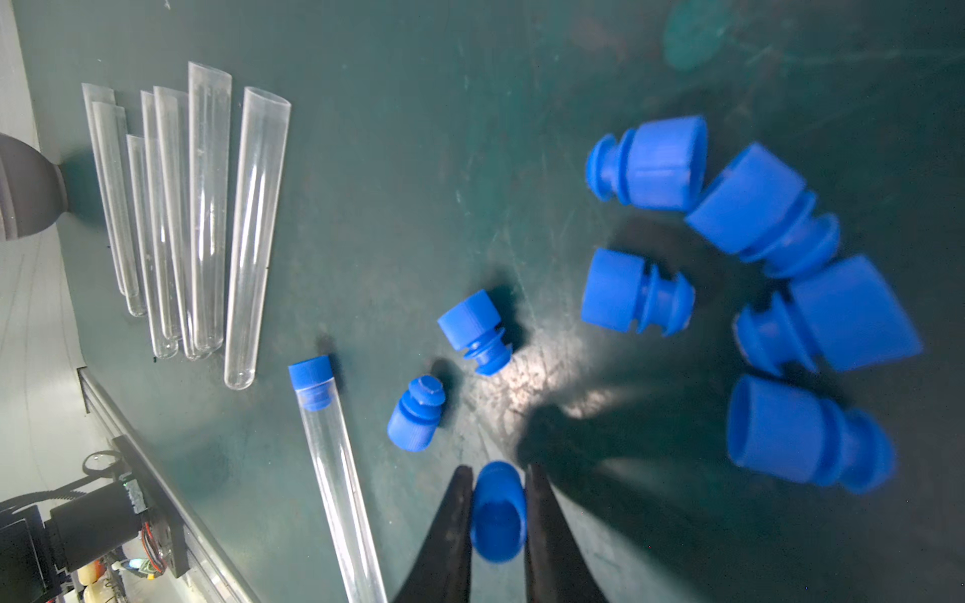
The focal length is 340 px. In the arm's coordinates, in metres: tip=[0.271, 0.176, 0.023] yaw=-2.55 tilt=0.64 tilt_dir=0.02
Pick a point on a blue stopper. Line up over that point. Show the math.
Blue stopper: at (498, 516)
Where the gripper would land: (519, 460)
Gap right in the picture ≈ 0.009 m (measured in the arm's xy plane; from this camera angle, the point appears left of the landing spot)
Gap up in the picture ≈ 0.004 m
Picture right, in the arm's axes = (cos(yaw), sin(yaw)) = (cos(-2.55), sin(-2.55)) = (-0.830, -0.558)
Picture up, in the arm's axes = (-sin(yaw), cos(yaw)) = (0.558, -0.830)
Move = gap right × picture right + gap up × picture up = 0.009 × (-0.830, -0.558) + 0.004 × (0.558, -0.830) = (-0.005, -0.008) m
Goal = tip + move = (0.271, 0.176) + (-0.005, -0.008) = (0.266, 0.168) m
Length of the move = √((-0.005)² + (-0.008)²) = 0.009 m
Already lined up (within 0.02 m)? 0.009 < 0.02, so yes
